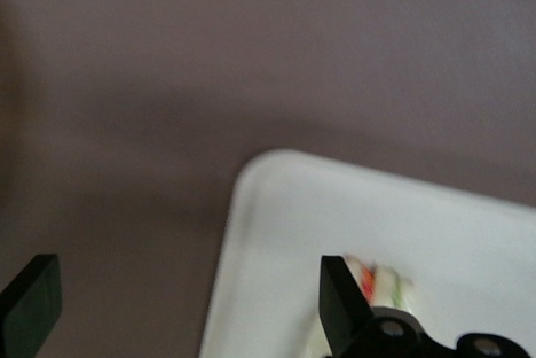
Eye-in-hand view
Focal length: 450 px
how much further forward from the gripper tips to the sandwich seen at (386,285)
106 millimetres

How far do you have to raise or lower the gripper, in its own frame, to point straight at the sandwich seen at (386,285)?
72 millimetres down

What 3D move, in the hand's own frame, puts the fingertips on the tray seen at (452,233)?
151 millimetres right, 35 millimetres down, 102 millimetres forward

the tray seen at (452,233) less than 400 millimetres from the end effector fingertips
yes

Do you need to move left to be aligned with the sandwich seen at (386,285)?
no

